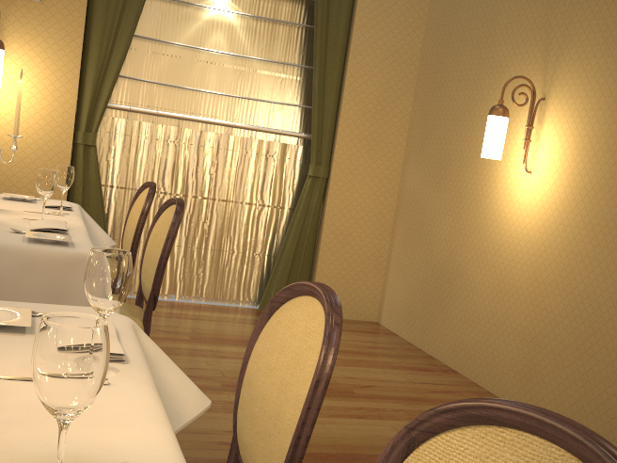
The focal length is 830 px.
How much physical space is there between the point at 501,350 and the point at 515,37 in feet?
6.10

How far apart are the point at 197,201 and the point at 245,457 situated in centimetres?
445

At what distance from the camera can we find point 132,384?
58.8 inches

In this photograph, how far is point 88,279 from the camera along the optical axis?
1494mm

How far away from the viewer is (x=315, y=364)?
1542 mm

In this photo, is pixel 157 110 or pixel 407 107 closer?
pixel 157 110

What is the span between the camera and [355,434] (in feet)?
12.2

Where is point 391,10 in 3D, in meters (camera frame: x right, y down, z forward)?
(0.60, -1.60, 6.17)

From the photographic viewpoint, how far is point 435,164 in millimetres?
5833

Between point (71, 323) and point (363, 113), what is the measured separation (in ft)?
17.5

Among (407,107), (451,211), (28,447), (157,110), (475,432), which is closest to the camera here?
(475,432)

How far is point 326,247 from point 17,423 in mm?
5077

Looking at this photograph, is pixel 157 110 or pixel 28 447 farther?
pixel 157 110

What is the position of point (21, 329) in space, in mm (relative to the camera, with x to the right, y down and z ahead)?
(-610, 208, 1752)

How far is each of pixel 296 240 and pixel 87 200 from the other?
60.4 inches

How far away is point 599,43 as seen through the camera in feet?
14.1

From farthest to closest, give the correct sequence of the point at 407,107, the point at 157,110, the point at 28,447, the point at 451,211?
1. the point at 407,107
2. the point at 157,110
3. the point at 451,211
4. the point at 28,447

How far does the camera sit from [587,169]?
425 centimetres

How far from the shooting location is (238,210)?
20.3 ft

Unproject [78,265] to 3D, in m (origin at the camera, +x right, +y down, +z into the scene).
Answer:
(-0.82, 0.12, 2.96)

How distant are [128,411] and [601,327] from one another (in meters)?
3.15

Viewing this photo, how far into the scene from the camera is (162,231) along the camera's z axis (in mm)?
3376

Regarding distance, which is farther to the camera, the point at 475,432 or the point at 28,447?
the point at 28,447
